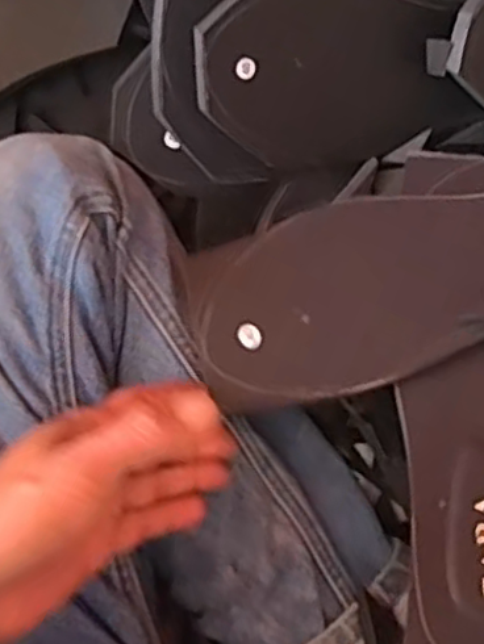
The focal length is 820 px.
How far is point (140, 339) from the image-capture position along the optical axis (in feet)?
1.398

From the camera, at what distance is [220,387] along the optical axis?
1.381 feet

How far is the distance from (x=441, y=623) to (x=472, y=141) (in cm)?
26.8

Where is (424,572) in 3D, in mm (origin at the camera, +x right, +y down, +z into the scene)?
(83, 113, 388)

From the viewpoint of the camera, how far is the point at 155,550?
1.468ft

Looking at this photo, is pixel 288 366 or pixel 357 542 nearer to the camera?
pixel 288 366

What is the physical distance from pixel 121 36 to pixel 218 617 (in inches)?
12.65

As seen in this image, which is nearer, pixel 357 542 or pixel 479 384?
pixel 479 384

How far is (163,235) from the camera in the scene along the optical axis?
44.4 cm

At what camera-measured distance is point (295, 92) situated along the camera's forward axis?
0.432 meters

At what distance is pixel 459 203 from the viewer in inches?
16.92

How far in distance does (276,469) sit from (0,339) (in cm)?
16.3

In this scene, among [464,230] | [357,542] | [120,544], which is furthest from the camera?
[357,542]

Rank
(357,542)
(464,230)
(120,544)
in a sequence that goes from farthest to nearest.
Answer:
(357,542)
(464,230)
(120,544)

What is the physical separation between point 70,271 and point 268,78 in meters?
0.144

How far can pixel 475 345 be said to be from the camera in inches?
16.47

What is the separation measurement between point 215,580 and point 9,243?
203 millimetres

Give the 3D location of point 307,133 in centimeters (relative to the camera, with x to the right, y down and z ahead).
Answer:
(3.6, -10.6, 44.9)

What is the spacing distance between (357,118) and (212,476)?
21.0 cm

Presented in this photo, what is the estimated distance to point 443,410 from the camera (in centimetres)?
41.0

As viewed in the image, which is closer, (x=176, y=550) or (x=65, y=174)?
(x=65, y=174)

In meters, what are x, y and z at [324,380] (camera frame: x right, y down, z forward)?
(0.042, 0.029, 0.419)

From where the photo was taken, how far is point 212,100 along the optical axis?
41.7 centimetres
